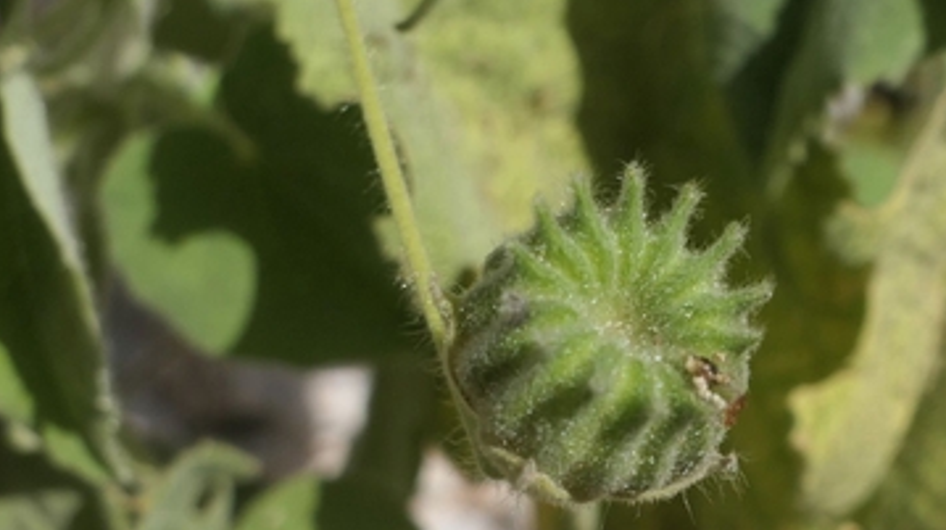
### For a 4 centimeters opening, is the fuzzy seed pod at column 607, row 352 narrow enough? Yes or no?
Yes

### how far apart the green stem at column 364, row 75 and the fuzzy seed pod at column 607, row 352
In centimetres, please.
About 2.4 centimeters

